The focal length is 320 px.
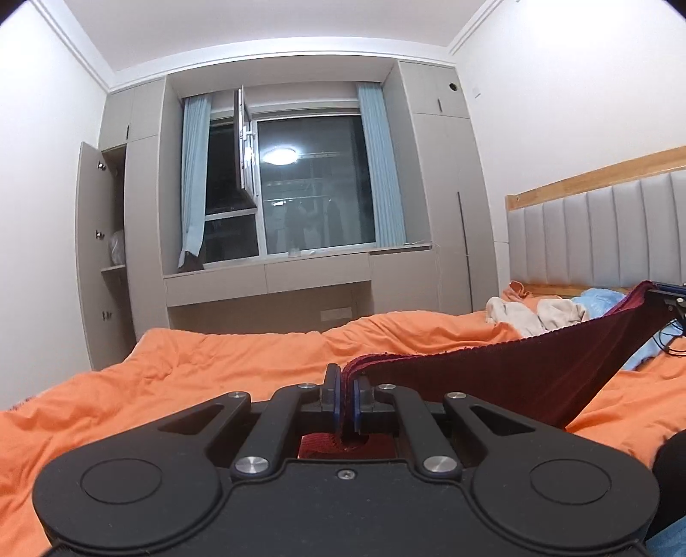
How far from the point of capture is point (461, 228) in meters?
2.228

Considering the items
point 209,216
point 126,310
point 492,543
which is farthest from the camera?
point 209,216

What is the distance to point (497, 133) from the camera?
1.935 metres

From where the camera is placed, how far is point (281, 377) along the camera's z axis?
3.452ft

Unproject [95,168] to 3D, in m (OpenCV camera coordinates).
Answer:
(-1.840, -0.933, 1.653)

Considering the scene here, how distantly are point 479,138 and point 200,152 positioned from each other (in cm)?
224.8

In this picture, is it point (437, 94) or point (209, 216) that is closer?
point (437, 94)

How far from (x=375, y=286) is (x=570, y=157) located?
148.7 cm

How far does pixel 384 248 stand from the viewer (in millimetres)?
2143

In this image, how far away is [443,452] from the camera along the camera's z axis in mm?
65

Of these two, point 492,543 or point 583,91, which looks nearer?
point 492,543

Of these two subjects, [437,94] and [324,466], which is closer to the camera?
[324,466]

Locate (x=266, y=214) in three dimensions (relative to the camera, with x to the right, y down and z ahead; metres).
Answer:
(-0.735, -0.745, 2.773)

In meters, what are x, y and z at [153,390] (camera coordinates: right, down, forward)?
(-0.665, 0.322, 0.918)

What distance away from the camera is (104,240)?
1.822 meters

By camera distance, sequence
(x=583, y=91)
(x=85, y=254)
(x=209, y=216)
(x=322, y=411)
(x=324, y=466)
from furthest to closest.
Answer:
(x=209, y=216)
(x=85, y=254)
(x=583, y=91)
(x=322, y=411)
(x=324, y=466)

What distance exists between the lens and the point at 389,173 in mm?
2583

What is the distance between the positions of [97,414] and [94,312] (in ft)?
4.804

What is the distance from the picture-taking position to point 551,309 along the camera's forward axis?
3.303 feet

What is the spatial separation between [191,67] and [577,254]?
9.331 ft

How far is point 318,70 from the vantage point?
2202mm

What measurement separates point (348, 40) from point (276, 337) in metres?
2.387

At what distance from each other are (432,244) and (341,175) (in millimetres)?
1251
